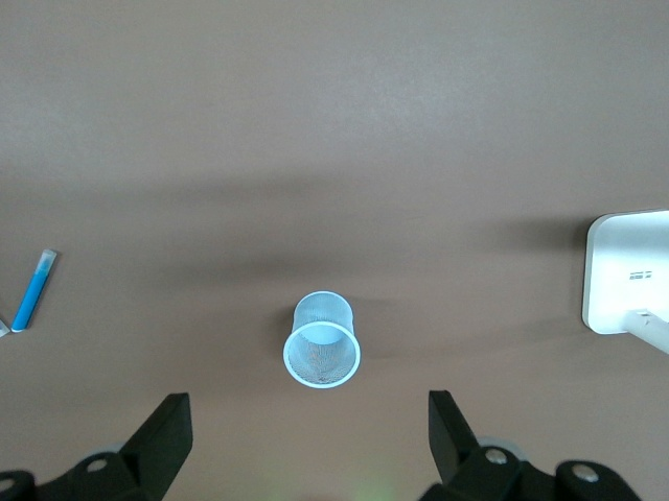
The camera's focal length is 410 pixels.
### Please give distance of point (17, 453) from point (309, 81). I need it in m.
0.715 m

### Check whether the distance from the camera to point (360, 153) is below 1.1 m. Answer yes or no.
yes

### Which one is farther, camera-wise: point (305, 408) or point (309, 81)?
point (305, 408)

